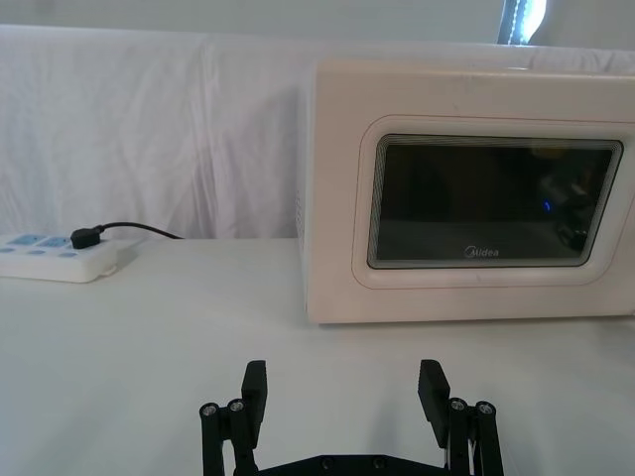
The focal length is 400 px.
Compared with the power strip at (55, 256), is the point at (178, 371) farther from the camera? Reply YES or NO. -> NO.
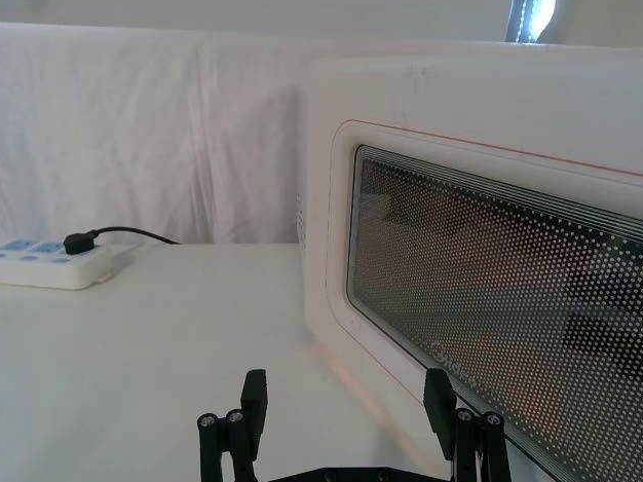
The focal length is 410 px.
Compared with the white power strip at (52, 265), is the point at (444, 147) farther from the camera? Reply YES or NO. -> NO.
